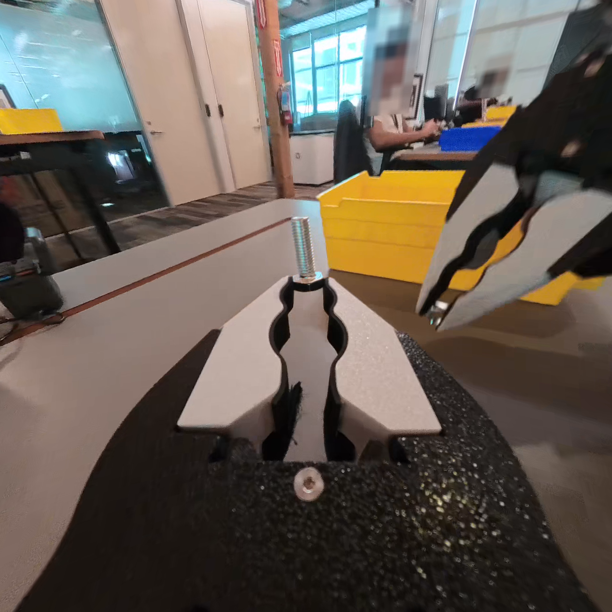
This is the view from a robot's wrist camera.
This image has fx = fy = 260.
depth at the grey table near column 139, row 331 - 29 cm.
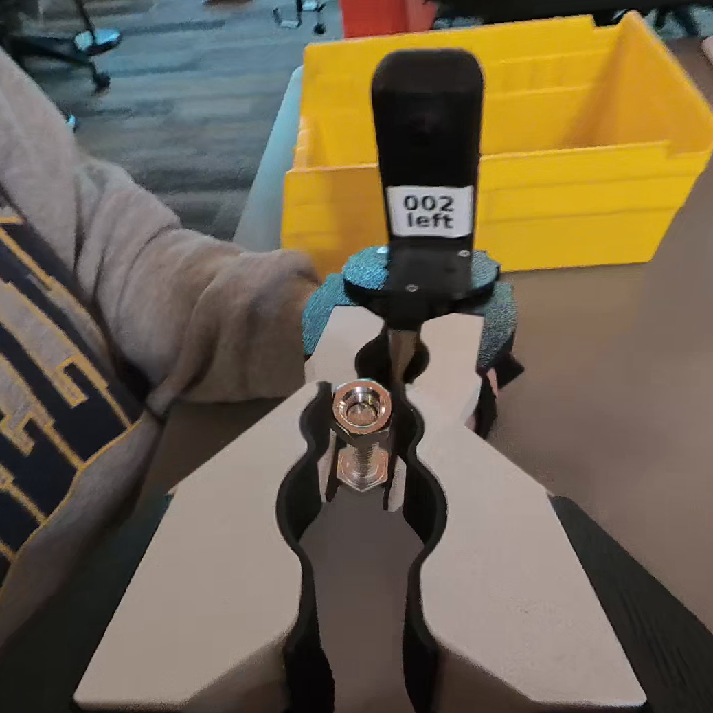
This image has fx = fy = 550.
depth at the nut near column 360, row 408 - 15 cm.
